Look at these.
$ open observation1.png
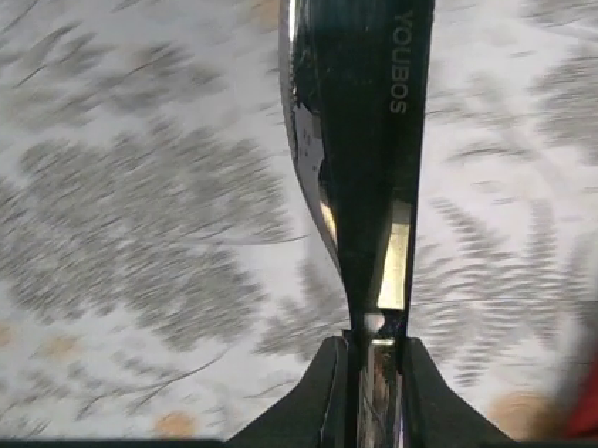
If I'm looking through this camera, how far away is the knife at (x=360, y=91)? Roughly 4.5 in.
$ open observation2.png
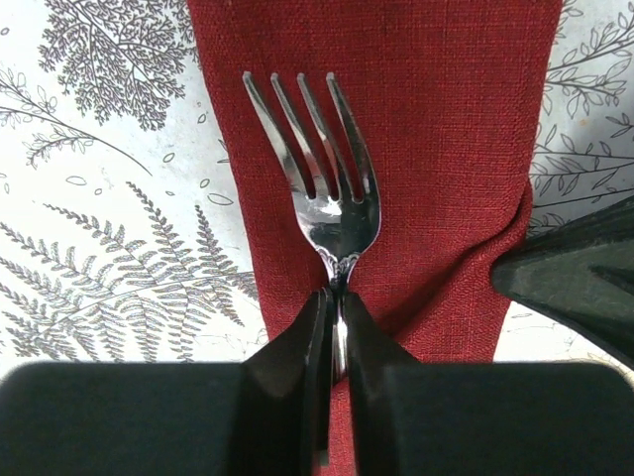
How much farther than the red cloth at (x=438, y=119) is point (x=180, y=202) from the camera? Roughly 1.6 in.
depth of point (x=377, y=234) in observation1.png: Roughly 4.9 in.
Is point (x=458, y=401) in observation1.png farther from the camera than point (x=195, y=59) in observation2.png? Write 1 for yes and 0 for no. 0
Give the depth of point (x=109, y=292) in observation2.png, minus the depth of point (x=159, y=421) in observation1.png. -4.2 in.
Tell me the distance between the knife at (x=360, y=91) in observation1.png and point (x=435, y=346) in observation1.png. Roughly 7.5 in.
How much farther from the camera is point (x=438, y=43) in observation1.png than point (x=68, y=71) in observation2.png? 3.0 in.
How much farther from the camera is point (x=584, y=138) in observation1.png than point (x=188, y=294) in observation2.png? 1.7 in.
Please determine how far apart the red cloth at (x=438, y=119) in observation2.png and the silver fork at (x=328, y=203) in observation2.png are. Roughly 1.7 in.
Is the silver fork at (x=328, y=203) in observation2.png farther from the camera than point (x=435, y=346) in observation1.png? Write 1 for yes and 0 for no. 0
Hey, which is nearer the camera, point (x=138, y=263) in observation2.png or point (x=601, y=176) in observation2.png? Point (x=601, y=176) in observation2.png.
